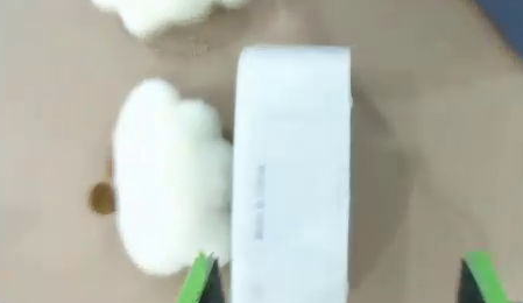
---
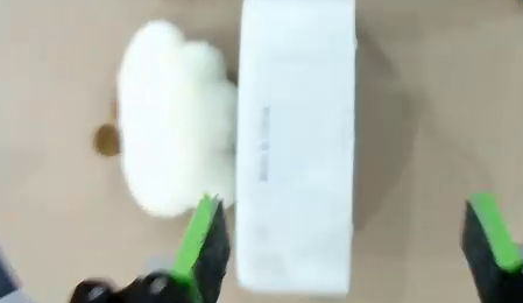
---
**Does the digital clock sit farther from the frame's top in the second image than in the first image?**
no

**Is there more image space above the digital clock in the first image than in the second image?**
yes

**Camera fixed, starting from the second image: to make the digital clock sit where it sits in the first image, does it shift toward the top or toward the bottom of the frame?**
toward the bottom

